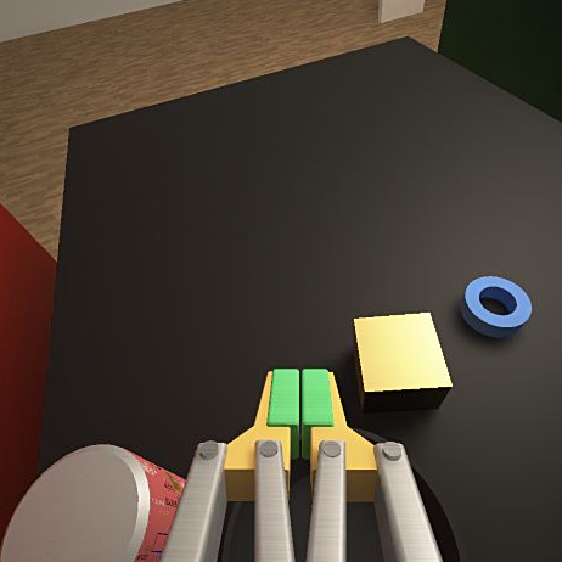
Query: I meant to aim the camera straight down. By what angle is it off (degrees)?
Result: 37
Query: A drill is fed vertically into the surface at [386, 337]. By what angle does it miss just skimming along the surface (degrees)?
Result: 90
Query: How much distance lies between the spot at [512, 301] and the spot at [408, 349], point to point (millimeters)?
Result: 134
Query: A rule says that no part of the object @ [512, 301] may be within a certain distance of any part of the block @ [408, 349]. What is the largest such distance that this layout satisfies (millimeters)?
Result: 50
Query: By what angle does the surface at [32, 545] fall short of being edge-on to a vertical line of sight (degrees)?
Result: 90
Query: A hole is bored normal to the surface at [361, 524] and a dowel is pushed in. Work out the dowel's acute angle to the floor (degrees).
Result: 90
